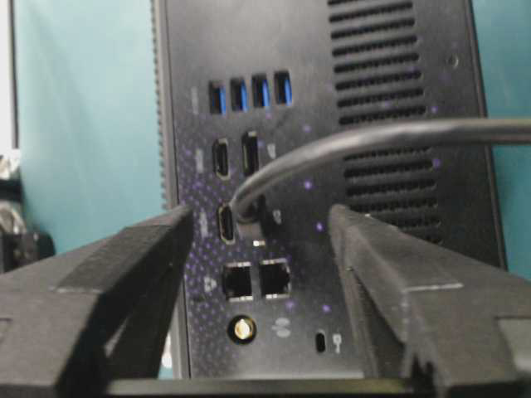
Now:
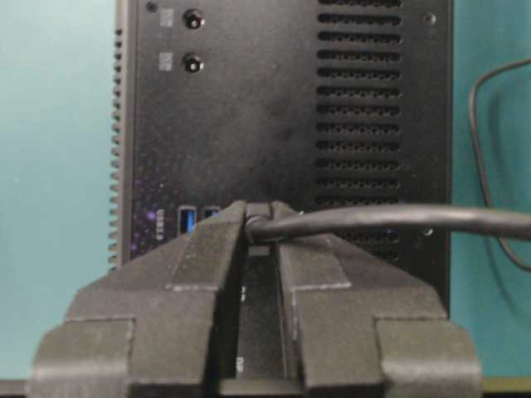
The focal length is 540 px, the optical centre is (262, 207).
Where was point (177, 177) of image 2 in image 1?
[206, 57]
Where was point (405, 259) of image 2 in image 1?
[433, 94]
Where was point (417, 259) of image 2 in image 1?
[446, 91]
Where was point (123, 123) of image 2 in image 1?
[158, 20]
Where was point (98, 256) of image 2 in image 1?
hidden
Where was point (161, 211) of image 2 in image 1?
[195, 88]
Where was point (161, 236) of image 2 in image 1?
[197, 110]
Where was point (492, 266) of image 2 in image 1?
out of view
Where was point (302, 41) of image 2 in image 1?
out of view
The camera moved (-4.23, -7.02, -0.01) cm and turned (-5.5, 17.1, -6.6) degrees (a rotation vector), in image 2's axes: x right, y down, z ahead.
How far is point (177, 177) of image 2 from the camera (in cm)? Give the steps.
In image 1: (206, 57)
Lens distortion: small
Corrected for the turn = (206, 57) rotated by (5.5, -17.1, 6.6) degrees = (51, -31)
Parallax in y = -31 - 177 = -208 px
Pixels from centre = -31 - 207 = -238 px
Depth = (focal length * move down - pixels from centre * move ahead) / parallax = (540 * (-7.02) - (-238) * (-0.01)) / (-208) = (-3790.8 - 2.38) / (-208) = -3793.18 / (-208) = 18.2 cm
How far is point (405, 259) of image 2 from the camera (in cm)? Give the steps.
In image 1: (433, 94)
Lens distortion: small
Corrected for the turn = (433, 94) rotated by (5.5, -17.1, 6.6) degrees = (283, 57)
Parallax in y = 57 - 259 = -202 px
Pixels from centre = 57 - 207 = -150 px
Depth = (focal length * move down - pixels from centre * move ahead) / parallax = (540 * (-7.02) - (-150) * (-0.01)) / (-202) = (-3790.8 - 1.5) / (-202) = -3792.3 / (-202) = 18.8 cm
